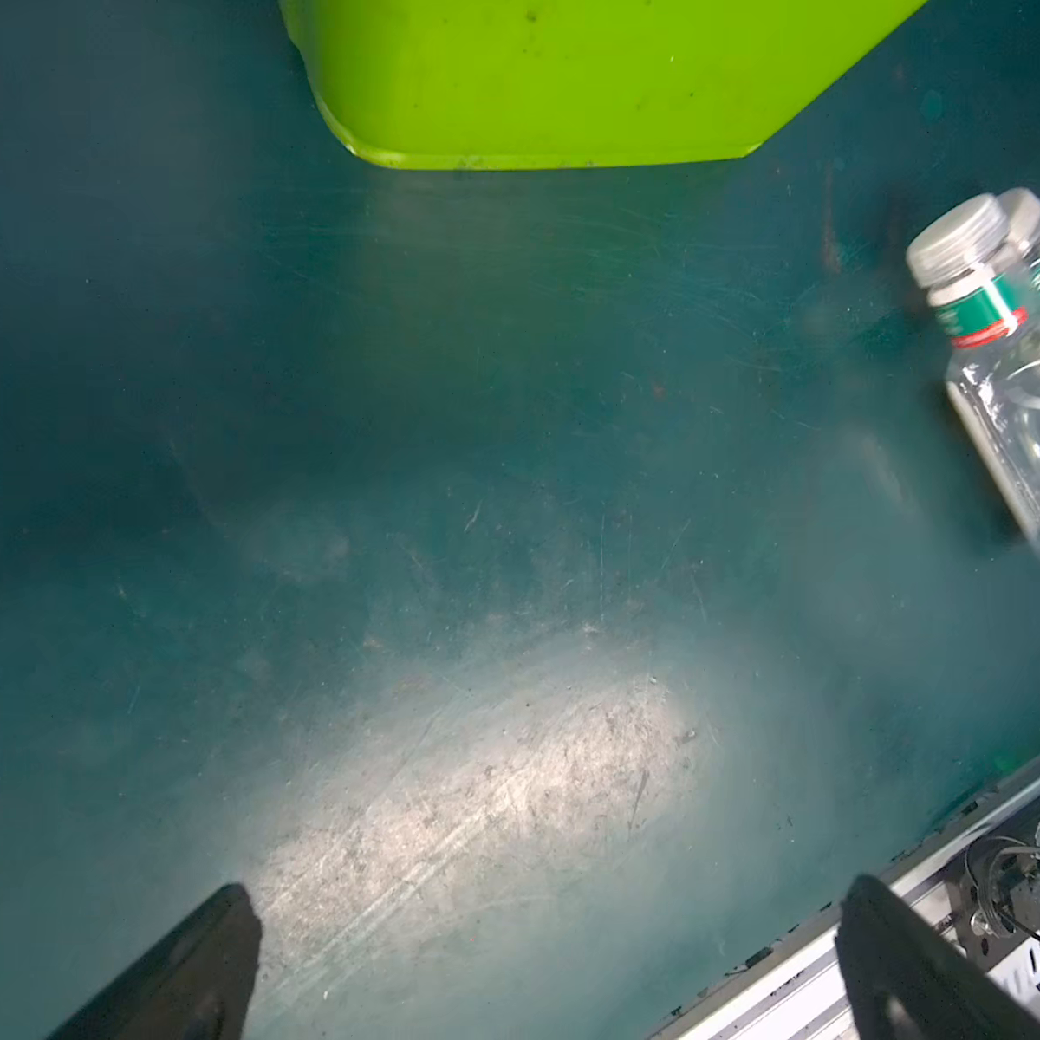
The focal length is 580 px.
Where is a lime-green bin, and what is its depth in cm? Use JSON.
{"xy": [479, 84], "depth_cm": 19.2}
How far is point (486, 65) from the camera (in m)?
0.18
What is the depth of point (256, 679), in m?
0.22
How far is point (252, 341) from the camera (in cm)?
22.0
